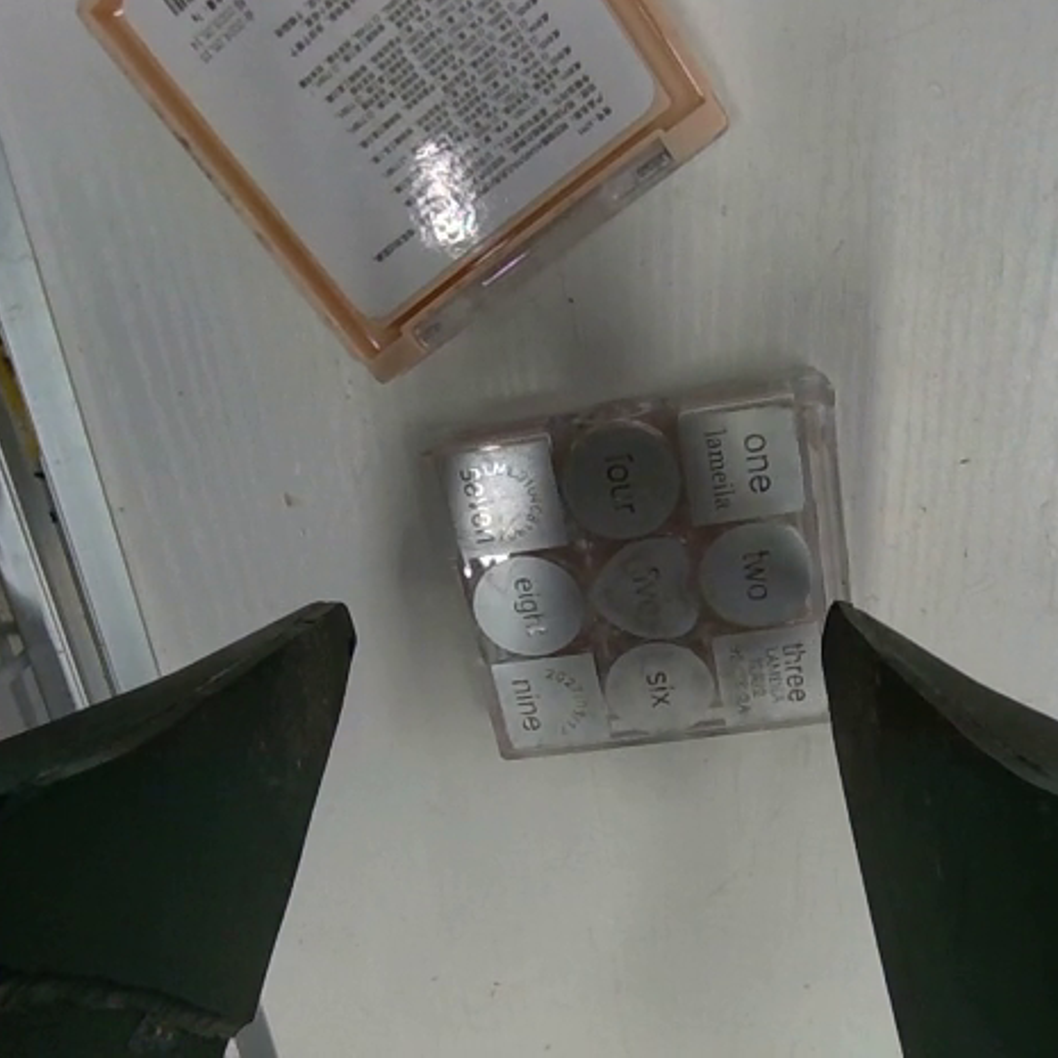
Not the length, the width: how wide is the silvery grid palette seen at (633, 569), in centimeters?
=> 7
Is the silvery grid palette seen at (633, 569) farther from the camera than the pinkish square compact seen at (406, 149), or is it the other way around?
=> silvery grid palette
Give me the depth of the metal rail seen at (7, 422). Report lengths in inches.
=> 7
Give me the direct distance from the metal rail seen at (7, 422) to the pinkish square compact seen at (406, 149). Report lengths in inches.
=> 4
